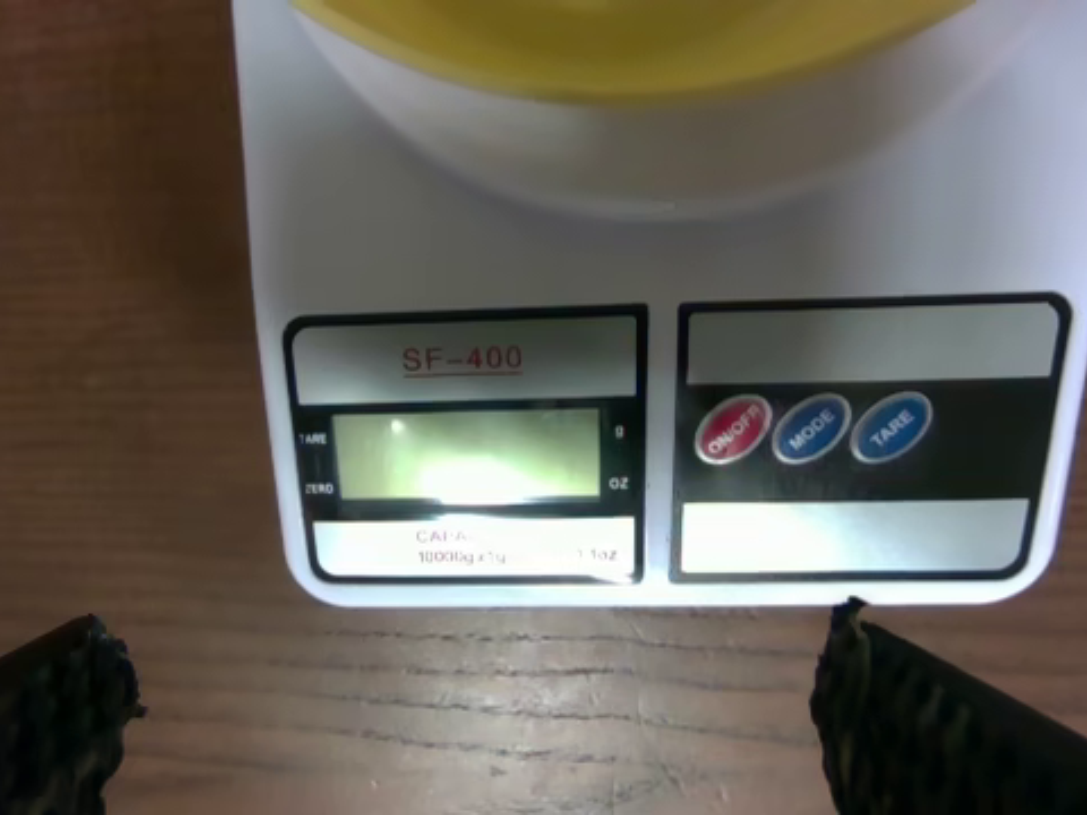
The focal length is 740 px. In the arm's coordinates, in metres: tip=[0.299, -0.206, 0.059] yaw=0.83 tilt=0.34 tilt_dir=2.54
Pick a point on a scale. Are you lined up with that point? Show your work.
Scale: at (732, 408)
Where the gripper would land: (483, 546)
Offset right in the picture ≈ 0.047 m
Offset up in the picture ≈ 0.029 m
Picture right, in the arm's axes = (cos(yaw), sin(yaw)) = (cos(0.83), sin(0.83)) = (0.675, 0.738)
Picture up, in the arm's axes = (-sin(yaw), cos(yaw)) = (-0.738, 0.675)
Move = offset right × picture right + offset up × picture up = 0.047 × (0.675, 0.738) + 0.029 × (-0.738, 0.675) = (0.010, 0.054) m
Goal = tip + move = (0.299, -0.206) + (0.010, 0.054) = (0.309, -0.152) m
Distance to move = √(0.010² + 0.054²) = 0.055 m
Lined up (within 0.02 m)? 0.055 ≥ 0.02, so no
